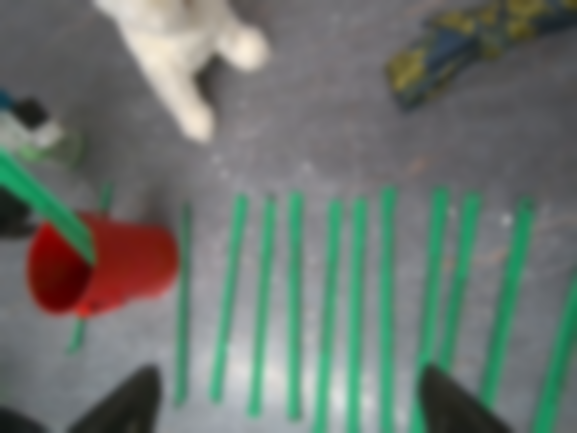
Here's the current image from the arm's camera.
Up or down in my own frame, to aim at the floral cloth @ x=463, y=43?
up
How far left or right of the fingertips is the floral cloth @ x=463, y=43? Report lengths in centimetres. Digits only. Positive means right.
16.1
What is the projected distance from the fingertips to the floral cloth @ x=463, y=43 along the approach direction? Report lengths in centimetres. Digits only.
24.2
